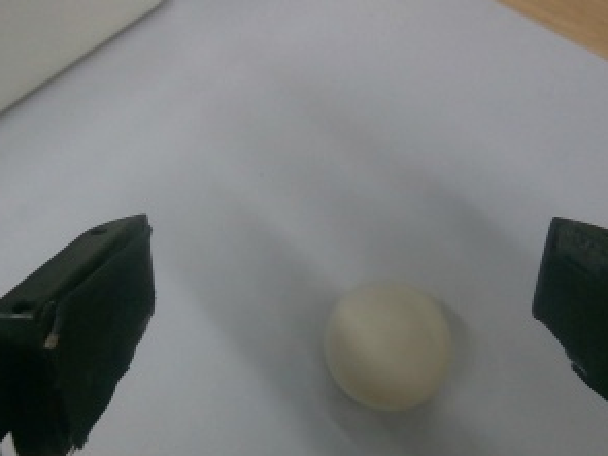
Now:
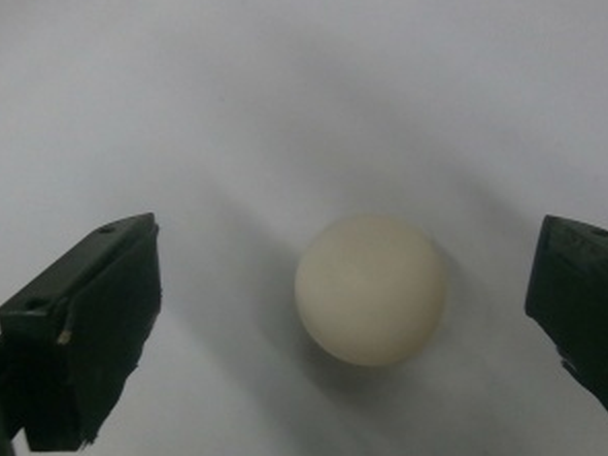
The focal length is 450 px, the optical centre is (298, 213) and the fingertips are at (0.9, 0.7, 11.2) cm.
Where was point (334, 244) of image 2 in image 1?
[358, 300]
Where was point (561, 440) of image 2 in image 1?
out of view
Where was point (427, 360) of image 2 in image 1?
[439, 409]
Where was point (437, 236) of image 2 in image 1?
[446, 295]
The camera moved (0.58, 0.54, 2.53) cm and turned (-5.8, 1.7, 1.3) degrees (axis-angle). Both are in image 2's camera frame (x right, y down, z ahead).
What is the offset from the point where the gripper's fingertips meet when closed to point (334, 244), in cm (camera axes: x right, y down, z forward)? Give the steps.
Match in image 1: (358, 300)
Lens distortion: small
With the camera's turn undone = (358, 300) rotated by (5.8, -1.7, -1.3) degrees = (345, 252)
Parallax in x = 345 - 334 = 11 px
Pixels from centre = 345 - 298 = 47 px
Depth = (focal length * move right - pixels from centre * move ahead) / parallax = (450 * 0.58 - 47 * 2.53) / 11 = (261 - 118.91) / 11 = 142.09 / 11 = 12.9 cm
Right of the camera = (x - centre x) * depth / focal length = (334 - 298) * 12.9 / 450 = 1.0 cm
Down from the camera = (y - centre y) * depth / focal length = (244 - 213) * 12.9 / 450 = 0.9 cm
Offset = (right, down, depth) - fingertips = (1.0, 0.9, 12.9) - (0.9, 0.7, 11.2) = (0.1, 0.2, 1.7) cm
If I closed now, would that point be between the fingertips? no
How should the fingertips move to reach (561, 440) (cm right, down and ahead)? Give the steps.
Match in image 1: out of view, so can't triangulate
Estimated depth: about 12.6 cm
Right of the camera = (x - centre x) * depth / focal length = (561 - 298) * 12.6 / 450 = 7.4 cm
Down from the camera = (y - centre y) * depth / focal length = (440 - 213) * 12.6 / 450 = 6.4 cm
Offset = (right, down, depth) - fingertips = (7.4, 6.4, 12.6) - (0.9, 0.7, 11.2) = (6.5, 5.7, 1.4) cm
If I closed now, would that point be between the fingertips? no
